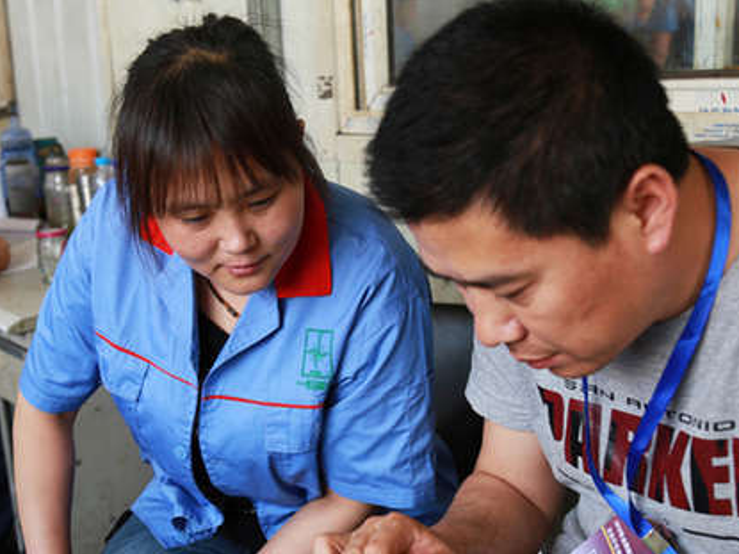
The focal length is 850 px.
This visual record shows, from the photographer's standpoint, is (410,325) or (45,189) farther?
(45,189)

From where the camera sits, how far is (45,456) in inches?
51.7

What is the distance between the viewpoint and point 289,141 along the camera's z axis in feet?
3.40

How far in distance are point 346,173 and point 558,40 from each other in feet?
4.35

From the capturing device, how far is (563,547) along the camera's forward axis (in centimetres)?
107

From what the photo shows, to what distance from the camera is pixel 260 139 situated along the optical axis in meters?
1.00

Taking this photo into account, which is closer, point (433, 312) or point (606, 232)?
point (606, 232)

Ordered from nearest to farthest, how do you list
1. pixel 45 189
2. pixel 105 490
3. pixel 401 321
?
pixel 401 321 → pixel 105 490 → pixel 45 189

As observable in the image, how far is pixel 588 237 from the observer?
2.24 feet

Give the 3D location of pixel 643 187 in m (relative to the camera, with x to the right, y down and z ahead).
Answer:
(0.21, -0.07, 0.68)

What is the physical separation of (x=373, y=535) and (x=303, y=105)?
1329mm

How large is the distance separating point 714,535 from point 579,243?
361 millimetres

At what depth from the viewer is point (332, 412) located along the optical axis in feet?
3.78

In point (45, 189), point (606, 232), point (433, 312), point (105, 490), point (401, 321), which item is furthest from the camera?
point (45, 189)

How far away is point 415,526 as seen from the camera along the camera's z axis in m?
0.92

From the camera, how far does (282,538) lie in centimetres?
117

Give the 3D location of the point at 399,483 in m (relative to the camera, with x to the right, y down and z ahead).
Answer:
(0.04, 0.28, 1.14)

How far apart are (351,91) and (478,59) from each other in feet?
4.27

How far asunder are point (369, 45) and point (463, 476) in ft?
3.24

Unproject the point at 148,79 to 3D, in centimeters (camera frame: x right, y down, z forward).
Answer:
(-27, -24, 101)

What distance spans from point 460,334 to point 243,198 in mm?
496

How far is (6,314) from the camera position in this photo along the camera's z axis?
5.94 feet

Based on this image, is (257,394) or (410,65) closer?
(410,65)
